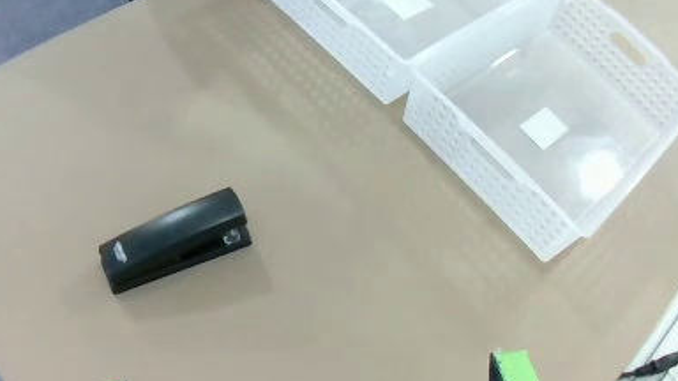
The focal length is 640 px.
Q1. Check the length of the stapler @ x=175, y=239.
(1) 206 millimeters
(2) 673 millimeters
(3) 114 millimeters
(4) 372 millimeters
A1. 3

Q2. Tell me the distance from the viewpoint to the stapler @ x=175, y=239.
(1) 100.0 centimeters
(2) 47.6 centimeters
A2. 2

